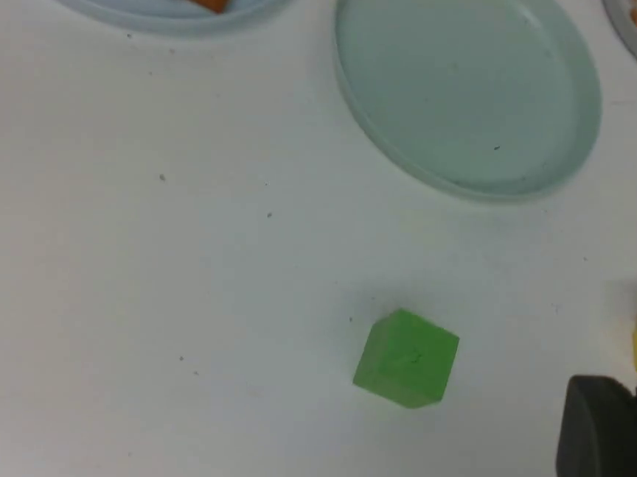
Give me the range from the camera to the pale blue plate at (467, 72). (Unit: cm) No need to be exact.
About 43 cm.
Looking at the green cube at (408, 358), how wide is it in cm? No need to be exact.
About 4 cm.
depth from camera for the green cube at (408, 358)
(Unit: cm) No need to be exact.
About 32 cm.
